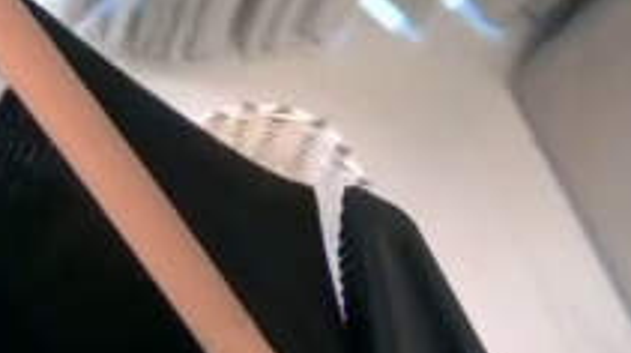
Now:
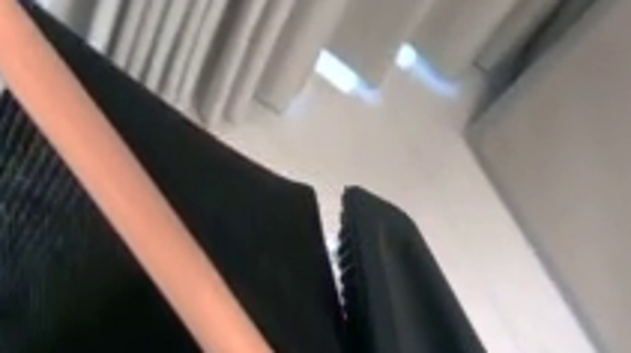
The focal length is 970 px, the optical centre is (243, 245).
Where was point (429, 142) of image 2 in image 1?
[470, 86]
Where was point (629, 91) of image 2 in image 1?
out of view
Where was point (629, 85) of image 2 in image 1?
out of view
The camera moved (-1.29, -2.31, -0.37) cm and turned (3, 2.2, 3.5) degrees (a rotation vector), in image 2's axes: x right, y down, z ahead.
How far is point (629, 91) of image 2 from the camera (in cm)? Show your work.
Same point in image 1: out of view, so can't triangulate
Estimated depth ≈ 140.2 cm
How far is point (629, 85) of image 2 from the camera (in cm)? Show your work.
Same point in image 1: out of view, so can't triangulate
Estimated depth ≈ 140.0 cm
